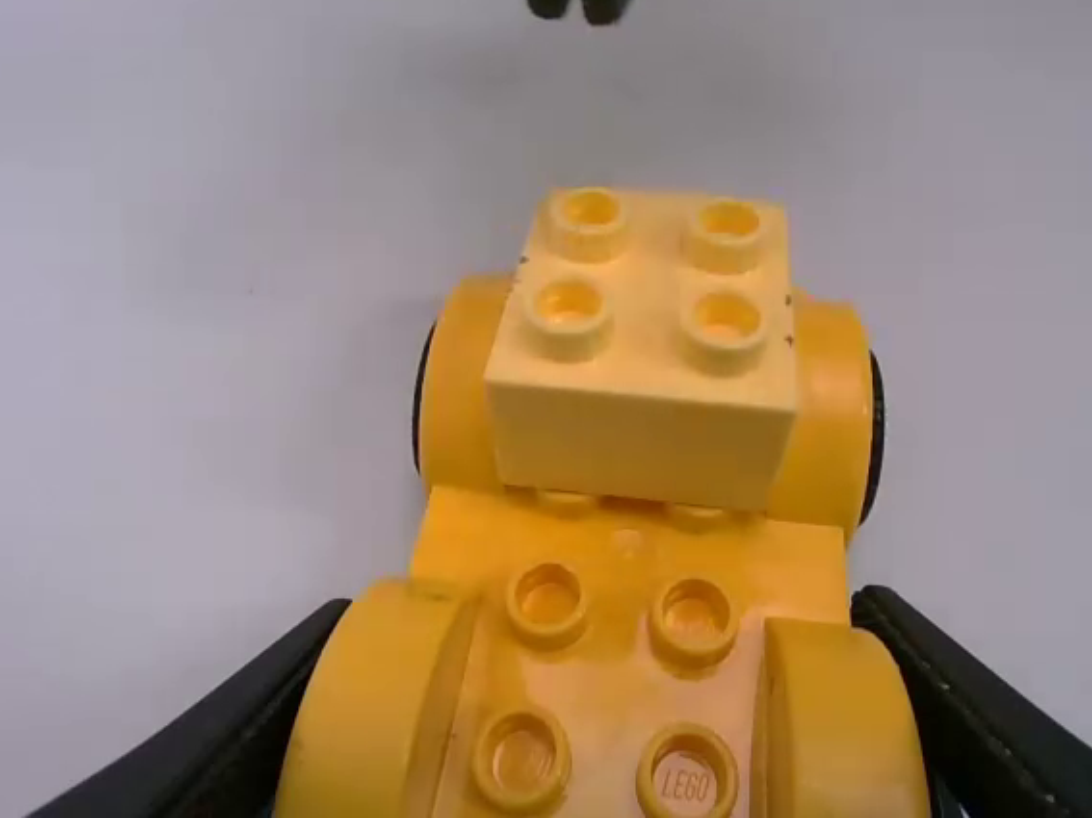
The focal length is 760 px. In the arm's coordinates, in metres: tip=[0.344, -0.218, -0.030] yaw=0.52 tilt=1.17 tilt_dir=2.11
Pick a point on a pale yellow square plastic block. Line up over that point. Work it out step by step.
Pale yellow square plastic block: at (642, 374)
Going straight down, the gripper lands at: (603, 636)
Gap right in the picture: about 0.007 m
Gap up in the picture: about 0.014 m
Picture right, in the arm's axes = (cos(yaw), sin(yaw)) = (cos(0.52), sin(0.52)) = (0.868, 0.497)
Picture up, in the arm's axes = (-sin(yaw), cos(yaw)) = (-0.497, 0.868)
Move = gap right * picture right + gap up * picture up = 0.007 * (0.868, 0.497) + 0.014 * (-0.497, 0.868) = (-0.001, 0.016) m
New position = tip + move = (0.344, -0.218) + (-0.001, 0.016) = (0.343, -0.202) m
Distance to move = sqrt((-0.001)^2 + 0.016^2) = 0.016 m
Lined up before moving (within 0.02 m)? 0.016 < 0.02, so yes
